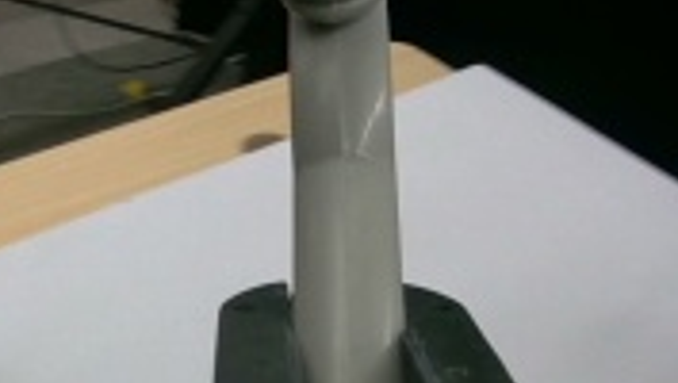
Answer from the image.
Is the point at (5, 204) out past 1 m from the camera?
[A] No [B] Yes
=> A
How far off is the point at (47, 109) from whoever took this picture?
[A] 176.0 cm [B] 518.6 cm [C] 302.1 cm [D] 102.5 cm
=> A
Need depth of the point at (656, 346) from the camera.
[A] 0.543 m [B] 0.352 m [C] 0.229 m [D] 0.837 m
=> A
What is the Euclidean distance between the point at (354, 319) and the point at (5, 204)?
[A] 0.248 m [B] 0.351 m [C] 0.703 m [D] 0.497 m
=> D
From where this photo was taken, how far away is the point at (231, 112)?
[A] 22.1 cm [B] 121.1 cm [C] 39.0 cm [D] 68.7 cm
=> D
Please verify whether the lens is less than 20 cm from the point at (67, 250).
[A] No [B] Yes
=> A
